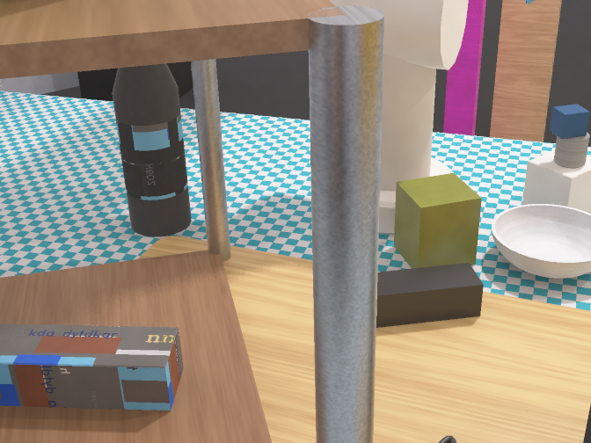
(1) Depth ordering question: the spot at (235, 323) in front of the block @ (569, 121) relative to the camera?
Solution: Yes
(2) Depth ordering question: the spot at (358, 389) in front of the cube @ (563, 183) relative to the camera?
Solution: Yes
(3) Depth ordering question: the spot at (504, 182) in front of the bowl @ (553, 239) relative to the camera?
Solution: No
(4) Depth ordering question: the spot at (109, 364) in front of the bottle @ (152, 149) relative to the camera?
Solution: Yes
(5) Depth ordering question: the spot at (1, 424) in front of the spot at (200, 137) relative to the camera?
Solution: Yes
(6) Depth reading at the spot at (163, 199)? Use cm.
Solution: 75.6
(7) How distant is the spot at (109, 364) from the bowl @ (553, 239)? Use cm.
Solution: 42.3
